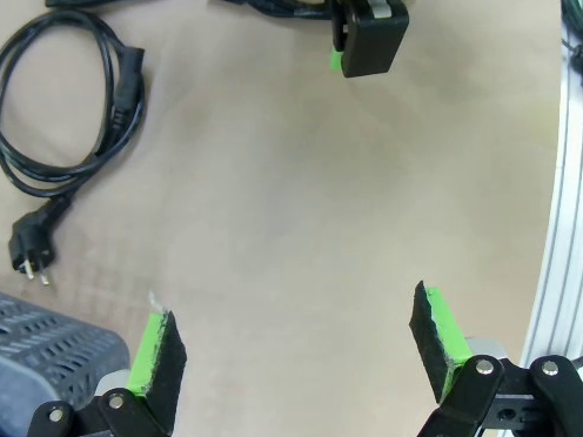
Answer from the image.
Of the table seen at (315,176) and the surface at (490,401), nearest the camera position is the surface at (490,401).
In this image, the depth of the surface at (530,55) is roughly 12.1 inches.
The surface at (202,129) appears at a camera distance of 12.0 inches.
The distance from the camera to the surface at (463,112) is 12.0 inches.
